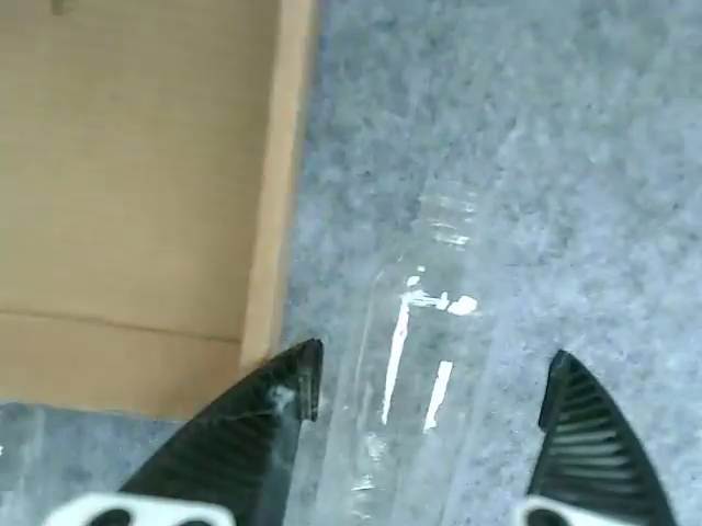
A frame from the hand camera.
**Nearer to camera: the cardboard box located at <279, 176>, or point <462, 279>? Tell me briefly.**
the cardboard box located at <279, 176>

**Find the real distance, not the image one, between the grey carpet located at <570, 164> and the cardboard box located at <279, 176>. (in mm) No need to be exact. Tell me briefly.**
About 86 millimeters, straight-line.

**Kindly provide the distance between point <382, 509> and point <252, 36>. (in mm) No need to be exact. Tell me briefly.**
158 millimeters or so.

**How far off is point <483, 168> from point <97, 223>, in mm? No need to be exact. Tell me briefly.**
Just about 115 millimeters.

**How much distance separates the camera from the grey carpet located at <570, 164>, in mm? No need to be exact. Tell me briefly.**
Depth: 141 millimeters.

